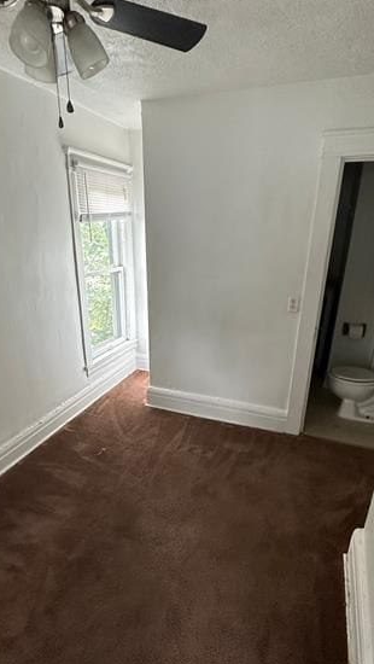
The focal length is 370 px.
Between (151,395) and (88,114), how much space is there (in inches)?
88.8

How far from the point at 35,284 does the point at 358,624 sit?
2.54m

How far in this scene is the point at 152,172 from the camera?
110 inches

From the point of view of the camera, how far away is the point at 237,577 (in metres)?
1.62

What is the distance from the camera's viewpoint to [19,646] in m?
1.28

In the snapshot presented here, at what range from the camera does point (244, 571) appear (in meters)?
1.66

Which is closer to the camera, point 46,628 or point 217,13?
point 46,628

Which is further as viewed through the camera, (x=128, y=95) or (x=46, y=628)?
(x=128, y=95)

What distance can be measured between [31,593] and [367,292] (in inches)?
132

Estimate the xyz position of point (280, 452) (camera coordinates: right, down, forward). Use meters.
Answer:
(0.67, 0.88, 2.61)

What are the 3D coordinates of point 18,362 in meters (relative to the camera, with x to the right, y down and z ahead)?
(-1.14, 0.22, 2.46)

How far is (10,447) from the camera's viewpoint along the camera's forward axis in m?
2.38

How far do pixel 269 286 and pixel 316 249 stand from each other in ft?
1.24

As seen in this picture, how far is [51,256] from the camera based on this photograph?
8.82 feet

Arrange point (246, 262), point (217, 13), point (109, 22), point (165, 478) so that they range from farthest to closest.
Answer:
point (246, 262)
point (165, 478)
point (217, 13)
point (109, 22)

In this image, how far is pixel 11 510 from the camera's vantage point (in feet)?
6.53

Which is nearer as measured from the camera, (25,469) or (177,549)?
(177,549)

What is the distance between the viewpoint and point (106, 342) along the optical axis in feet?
11.9

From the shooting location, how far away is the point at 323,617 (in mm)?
1449

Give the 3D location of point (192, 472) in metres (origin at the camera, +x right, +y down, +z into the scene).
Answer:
(0.03, 0.94, 2.37)

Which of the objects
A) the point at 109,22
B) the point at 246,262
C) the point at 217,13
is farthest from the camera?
the point at 246,262

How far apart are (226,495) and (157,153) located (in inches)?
92.0

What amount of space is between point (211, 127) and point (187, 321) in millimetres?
1302
